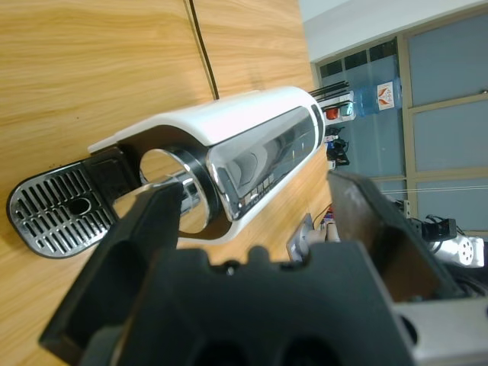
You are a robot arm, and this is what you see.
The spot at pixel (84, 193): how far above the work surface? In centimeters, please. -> 2.5cm
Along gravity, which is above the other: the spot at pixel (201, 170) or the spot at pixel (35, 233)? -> The spot at pixel (201, 170)
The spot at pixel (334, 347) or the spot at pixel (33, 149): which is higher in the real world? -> The spot at pixel (334, 347)
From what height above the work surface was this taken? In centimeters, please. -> 30.1cm
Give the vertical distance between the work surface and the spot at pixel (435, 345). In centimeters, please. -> 30.4cm
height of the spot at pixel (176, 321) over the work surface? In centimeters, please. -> 26.2cm
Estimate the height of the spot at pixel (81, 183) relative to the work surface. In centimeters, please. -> 2.5cm
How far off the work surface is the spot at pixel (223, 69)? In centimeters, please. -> 0.0cm
